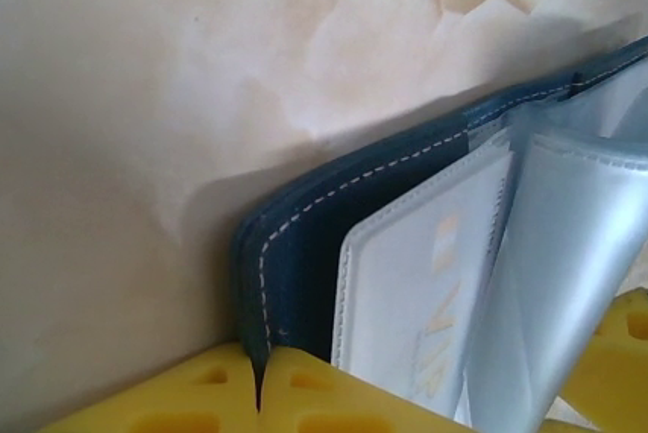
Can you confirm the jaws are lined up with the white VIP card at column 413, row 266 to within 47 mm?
Yes
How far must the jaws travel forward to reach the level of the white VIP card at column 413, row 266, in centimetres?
1.4
